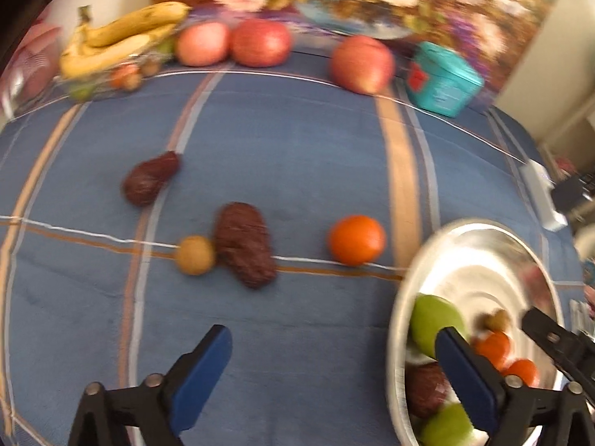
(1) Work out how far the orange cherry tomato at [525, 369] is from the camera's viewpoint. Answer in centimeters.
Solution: 15.7 centimetres
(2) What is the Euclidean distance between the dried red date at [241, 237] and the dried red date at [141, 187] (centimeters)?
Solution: 9.0 centimetres
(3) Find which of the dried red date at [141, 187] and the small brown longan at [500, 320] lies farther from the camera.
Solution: the small brown longan
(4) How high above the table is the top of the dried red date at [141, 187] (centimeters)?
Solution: 2.7 centimetres
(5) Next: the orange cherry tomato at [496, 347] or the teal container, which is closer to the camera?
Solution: the orange cherry tomato
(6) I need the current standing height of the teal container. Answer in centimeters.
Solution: 7.4 centimetres
